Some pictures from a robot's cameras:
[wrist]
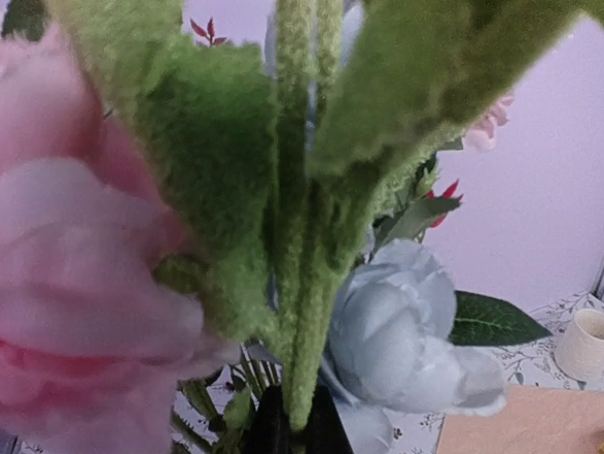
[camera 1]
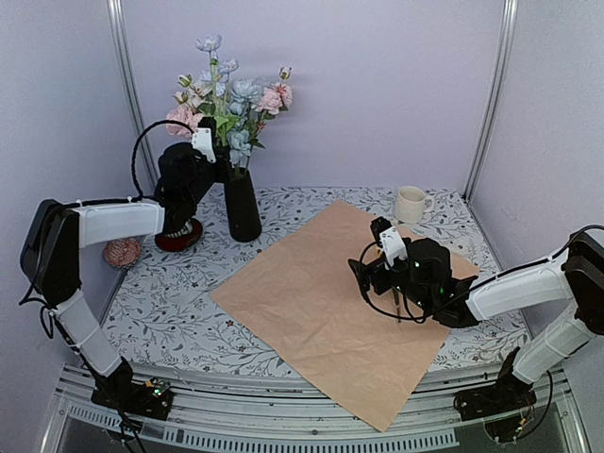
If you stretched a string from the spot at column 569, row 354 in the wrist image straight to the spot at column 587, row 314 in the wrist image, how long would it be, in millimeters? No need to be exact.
80
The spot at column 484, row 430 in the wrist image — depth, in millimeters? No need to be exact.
363
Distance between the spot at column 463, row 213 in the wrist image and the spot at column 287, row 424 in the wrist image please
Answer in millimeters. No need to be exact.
440
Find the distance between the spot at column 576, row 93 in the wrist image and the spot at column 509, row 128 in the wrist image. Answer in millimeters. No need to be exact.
183
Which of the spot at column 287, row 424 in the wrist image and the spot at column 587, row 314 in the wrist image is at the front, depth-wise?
spot at column 287, row 424 in the wrist image
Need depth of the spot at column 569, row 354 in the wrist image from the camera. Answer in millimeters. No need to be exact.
421
